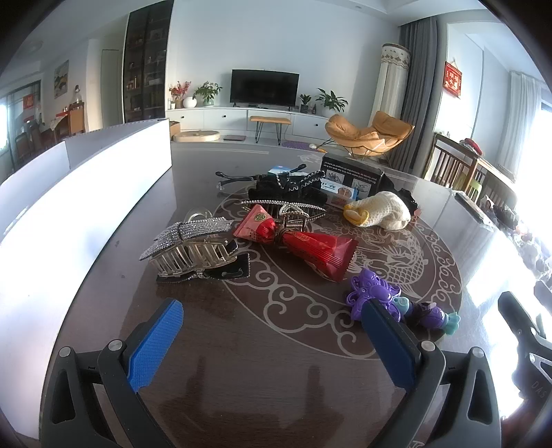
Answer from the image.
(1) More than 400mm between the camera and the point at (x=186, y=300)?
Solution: No.
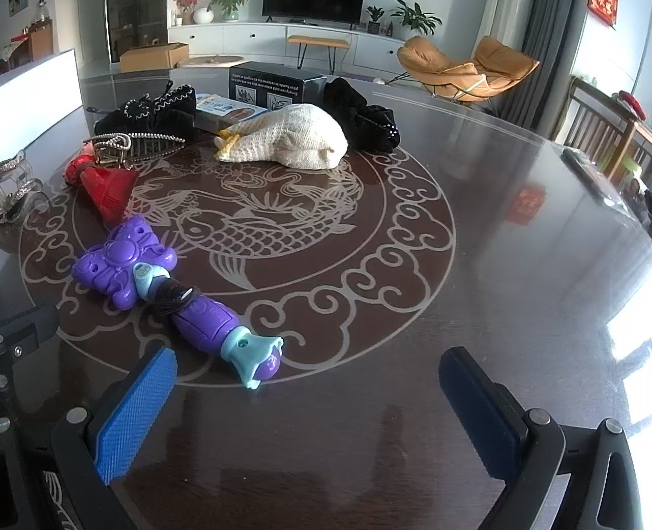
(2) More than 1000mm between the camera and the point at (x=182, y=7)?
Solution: Yes.
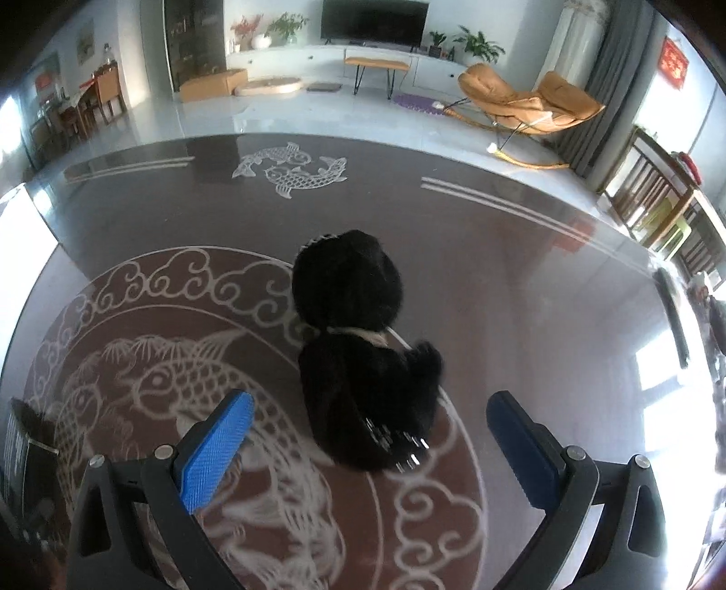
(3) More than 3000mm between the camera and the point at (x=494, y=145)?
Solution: No.
